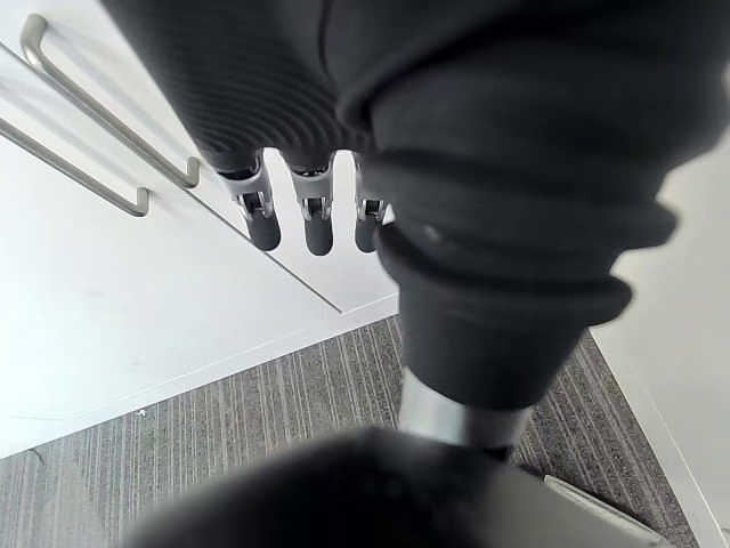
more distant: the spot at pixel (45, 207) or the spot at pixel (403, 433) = The spot at pixel (45, 207)
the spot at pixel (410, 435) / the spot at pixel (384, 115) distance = 7.8 cm
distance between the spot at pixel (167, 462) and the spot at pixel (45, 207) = 68.7 cm
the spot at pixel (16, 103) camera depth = 22.9 cm
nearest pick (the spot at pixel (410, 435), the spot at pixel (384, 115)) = The spot at pixel (384, 115)
